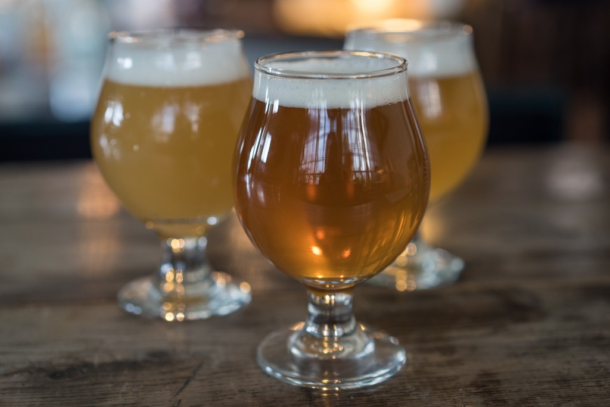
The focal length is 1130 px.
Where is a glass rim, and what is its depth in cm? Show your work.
Location: (329, 55)
Opposite edges: (254, 64), (407, 65)
Span in the image = √((407 - 254)² + (65 - 64)²) = 153 px
Physical span ≈ 7.1 cm
Distance = focal length · physical span / span in the image = 1130 · 7.1 / 153 = 52.4 cm
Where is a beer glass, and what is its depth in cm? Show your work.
Location: (330, 202)
Opposite edges: (330, 53), (330, 387)
Span in the image = 387 - 53 = 334 px
Physical span ≈ 15.4 cm
Distance = focal length · physical span / span in the image = 1130 · 15.4 / 334 = 52.1 cm
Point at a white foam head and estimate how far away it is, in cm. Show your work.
Location: (332, 82)
Opposite edges: (255, 83), (406, 82)
Span in the image = √((406 - 255)² + (83 - 82)²) = 151 px
Physical span ≈ 6.9 cm
Distance = focal length · physical span / span in the image = 1130 · 6.9 / 151 = 51.6 cm
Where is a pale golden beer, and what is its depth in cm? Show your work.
Location: (174, 157)
Opposite edges: (169, 31), (181, 319)
Span in the image = √((181 - 169)² + (319 - 31)²) = 288 px
Physical span ≈ 15.7 cm
Distance = focal length · physical span / span in the image = 1130 · 15.7 / 288 = 61.6 cm
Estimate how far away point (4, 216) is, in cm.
79.4
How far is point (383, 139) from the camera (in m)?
0.52
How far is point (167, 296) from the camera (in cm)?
63.9
